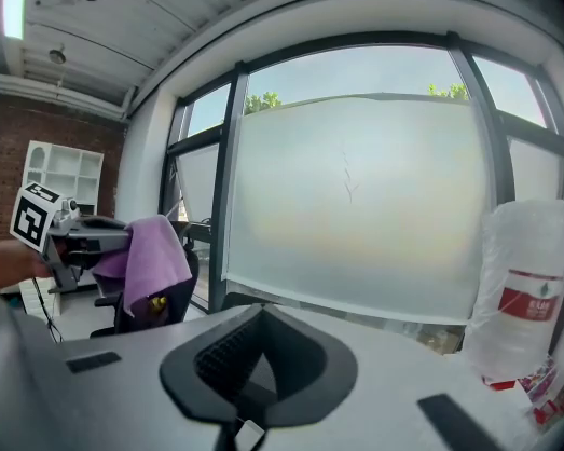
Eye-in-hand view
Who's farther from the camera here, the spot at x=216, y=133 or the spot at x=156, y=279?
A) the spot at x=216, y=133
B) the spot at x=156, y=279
A
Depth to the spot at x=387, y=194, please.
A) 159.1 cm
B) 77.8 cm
B
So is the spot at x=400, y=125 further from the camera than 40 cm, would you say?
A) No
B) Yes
B
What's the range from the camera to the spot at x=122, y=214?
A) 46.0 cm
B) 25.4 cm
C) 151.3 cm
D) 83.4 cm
C
